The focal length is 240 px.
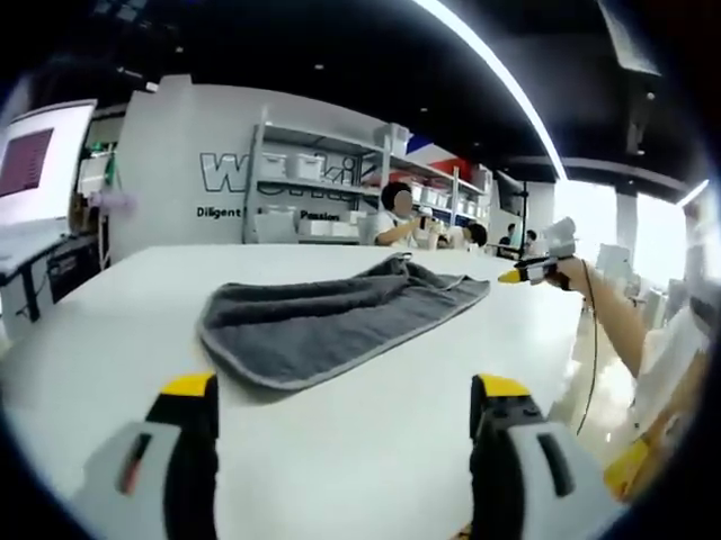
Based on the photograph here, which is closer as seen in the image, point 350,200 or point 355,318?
point 355,318

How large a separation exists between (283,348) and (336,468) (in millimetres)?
156

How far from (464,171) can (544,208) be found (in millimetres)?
2481

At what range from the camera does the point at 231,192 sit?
2.325m

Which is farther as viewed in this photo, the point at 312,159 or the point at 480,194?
the point at 480,194

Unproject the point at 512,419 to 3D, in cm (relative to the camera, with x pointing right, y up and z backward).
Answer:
(5.9, -5.6, -6.2)

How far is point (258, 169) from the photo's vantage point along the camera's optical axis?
6.155ft

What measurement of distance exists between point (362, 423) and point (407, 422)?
0.121 feet

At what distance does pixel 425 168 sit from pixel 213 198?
288.0 centimetres

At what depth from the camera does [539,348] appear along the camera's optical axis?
271 mm

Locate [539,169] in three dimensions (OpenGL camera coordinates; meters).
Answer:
(4.710, 2.607, -4.326)

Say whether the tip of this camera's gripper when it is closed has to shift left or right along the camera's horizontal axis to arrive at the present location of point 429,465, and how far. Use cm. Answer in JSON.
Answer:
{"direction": "right", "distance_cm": 5.3}

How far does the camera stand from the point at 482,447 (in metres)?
0.062

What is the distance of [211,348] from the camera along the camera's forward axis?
0.220 meters

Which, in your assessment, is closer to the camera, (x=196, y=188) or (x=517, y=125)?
(x=196, y=188)

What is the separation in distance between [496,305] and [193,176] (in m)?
2.833

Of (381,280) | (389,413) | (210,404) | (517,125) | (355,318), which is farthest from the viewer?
(517,125)

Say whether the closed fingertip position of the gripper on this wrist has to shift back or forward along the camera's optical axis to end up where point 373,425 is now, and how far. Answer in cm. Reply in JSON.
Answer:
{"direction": "forward", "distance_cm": 3.3}

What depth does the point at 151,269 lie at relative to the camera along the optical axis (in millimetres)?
498

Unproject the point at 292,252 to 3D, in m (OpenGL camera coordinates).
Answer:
(-0.265, 0.075, -0.962)

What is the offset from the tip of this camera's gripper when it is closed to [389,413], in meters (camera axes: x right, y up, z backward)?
(0.030, -0.070, -0.048)

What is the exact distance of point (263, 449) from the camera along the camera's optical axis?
120 millimetres

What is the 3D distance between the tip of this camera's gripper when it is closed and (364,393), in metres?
0.096

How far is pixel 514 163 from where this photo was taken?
443.4 centimetres

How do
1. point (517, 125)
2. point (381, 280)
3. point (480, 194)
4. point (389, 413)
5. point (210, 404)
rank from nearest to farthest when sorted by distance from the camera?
point (210, 404), point (389, 413), point (381, 280), point (517, 125), point (480, 194)

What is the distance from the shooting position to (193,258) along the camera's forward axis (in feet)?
2.263

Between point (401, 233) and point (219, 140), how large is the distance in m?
2.270
